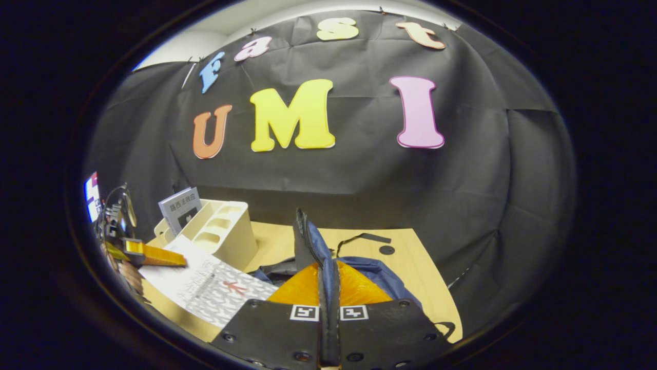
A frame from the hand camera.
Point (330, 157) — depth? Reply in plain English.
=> It's roughly 56.4 cm from the lens.
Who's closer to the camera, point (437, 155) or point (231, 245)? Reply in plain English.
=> Point (231, 245) is nearer the lens.
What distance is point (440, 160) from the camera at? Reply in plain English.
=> 46.5 cm or so.
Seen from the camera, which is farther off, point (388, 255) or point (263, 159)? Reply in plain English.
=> Point (263, 159), I'd say.
